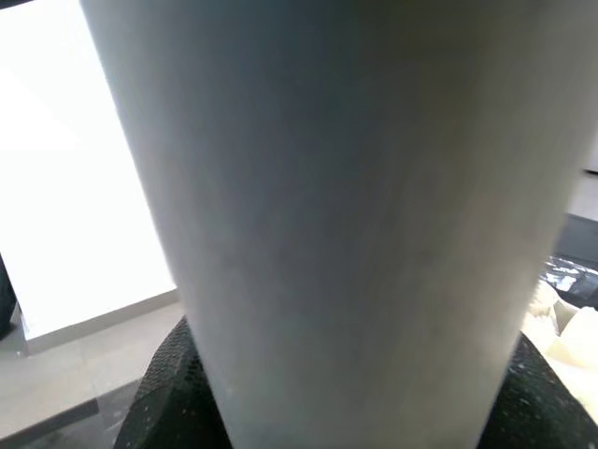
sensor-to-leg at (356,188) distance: 4.5cm
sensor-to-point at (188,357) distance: 6.7cm
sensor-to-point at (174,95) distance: 4.4cm
